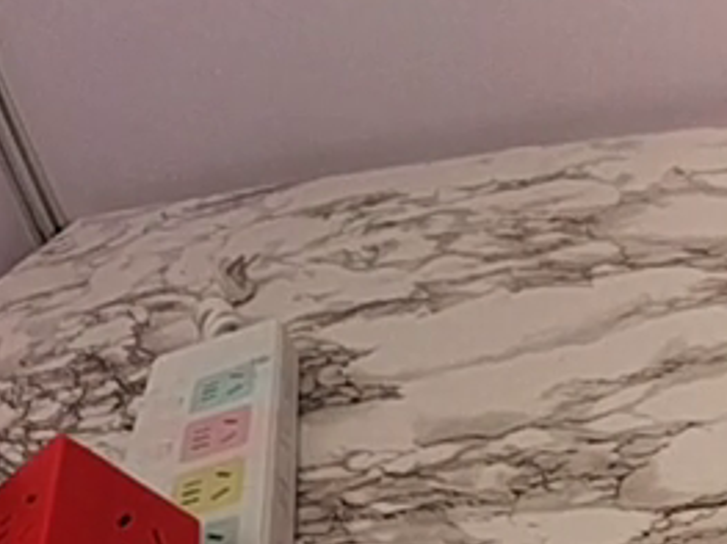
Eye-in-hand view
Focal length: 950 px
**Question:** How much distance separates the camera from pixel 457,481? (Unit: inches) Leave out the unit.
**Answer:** 15.2

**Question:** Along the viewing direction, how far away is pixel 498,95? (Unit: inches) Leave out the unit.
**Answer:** 29.3

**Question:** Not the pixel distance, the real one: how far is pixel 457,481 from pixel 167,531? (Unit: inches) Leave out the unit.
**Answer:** 5.4

